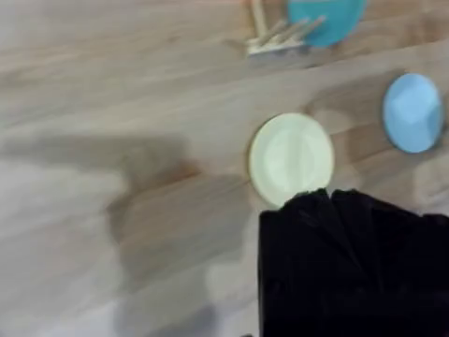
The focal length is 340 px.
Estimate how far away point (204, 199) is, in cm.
37.7
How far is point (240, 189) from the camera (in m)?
0.39
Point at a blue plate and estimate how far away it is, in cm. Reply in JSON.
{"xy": [413, 106], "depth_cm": 49.8}
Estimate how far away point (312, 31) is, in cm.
39.1
